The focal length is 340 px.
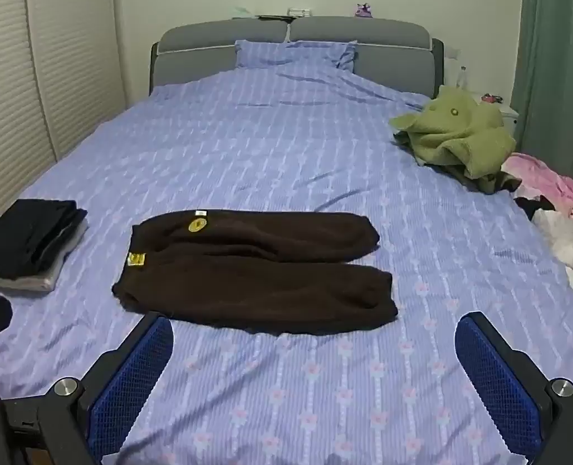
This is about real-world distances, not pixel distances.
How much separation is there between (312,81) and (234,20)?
2.767ft

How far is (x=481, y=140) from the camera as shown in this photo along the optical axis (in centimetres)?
86.5

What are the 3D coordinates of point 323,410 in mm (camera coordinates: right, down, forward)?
(50, 267, 463)

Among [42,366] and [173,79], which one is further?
[173,79]

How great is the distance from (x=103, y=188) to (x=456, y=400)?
1.073m

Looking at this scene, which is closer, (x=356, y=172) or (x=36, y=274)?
(x=36, y=274)

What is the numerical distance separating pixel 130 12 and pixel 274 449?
2797mm

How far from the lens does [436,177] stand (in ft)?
3.114

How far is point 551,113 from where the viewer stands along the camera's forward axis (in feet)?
4.625

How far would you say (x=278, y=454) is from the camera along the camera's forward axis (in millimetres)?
406

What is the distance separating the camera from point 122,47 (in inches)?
86.25

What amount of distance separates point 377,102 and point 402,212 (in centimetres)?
93.8

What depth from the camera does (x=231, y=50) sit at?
1873mm

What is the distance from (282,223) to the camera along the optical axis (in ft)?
2.510

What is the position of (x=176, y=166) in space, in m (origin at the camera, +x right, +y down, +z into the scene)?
(-0.356, -0.207, 1.053)

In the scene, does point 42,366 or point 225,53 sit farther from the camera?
point 225,53

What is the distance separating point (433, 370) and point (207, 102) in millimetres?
1508

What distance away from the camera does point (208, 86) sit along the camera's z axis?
166.6cm

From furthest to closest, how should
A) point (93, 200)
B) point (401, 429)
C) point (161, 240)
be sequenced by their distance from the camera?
point (93, 200) → point (161, 240) → point (401, 429)

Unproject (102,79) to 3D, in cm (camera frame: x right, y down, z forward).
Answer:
(-137.4, -108.5, 208.0)

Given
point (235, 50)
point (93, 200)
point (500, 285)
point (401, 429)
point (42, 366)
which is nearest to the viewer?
point (401, 429)

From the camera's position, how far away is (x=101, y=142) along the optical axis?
131.2cm

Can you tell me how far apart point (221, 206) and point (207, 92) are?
103.0 centimetres
